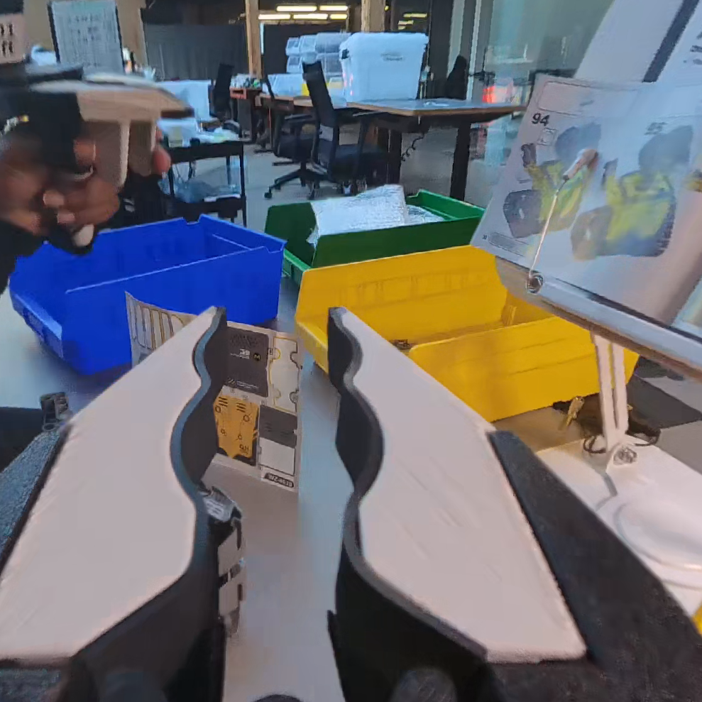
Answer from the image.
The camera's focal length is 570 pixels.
### distance from camera to the counter located at x=289, y=611?
Looks like 339 mm.

### which one is more distant pixel x=161, y=667 or the sticker sheet located at x=252, y=390
The sticker sheet located at x=252, y=390 lies farther out.

### How much farther from the viewer is pixel x=453, y=108 than the blue bin located at x=149, y=279?
2893 mm, approximately.

